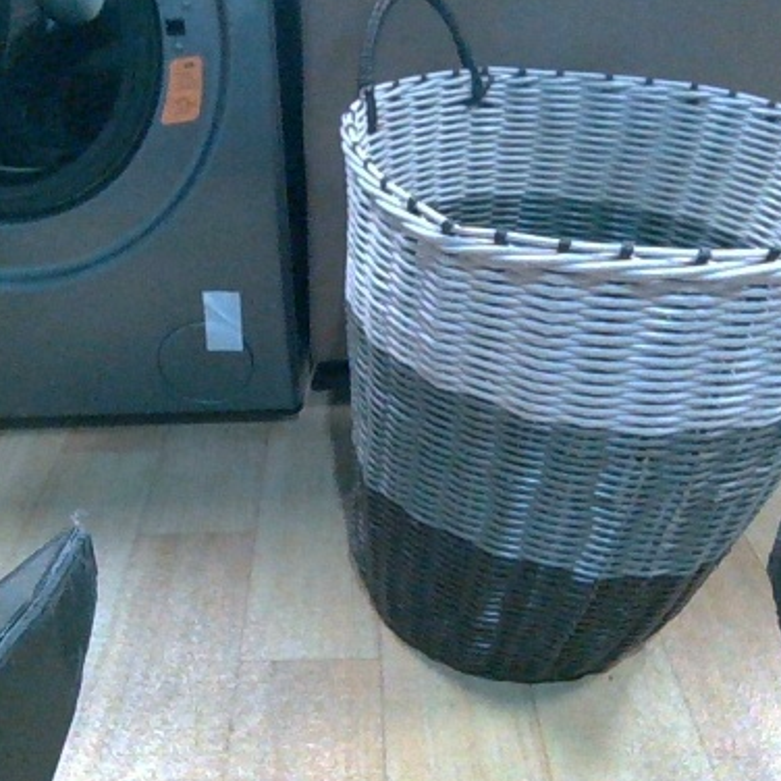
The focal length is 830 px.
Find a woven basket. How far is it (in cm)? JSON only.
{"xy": [607, 310], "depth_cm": 49.5}
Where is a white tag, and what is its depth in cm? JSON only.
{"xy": [225, 337], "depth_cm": 93.9}
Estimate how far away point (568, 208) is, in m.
0.816
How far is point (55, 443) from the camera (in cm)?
101.4
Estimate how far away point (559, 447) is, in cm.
56.2
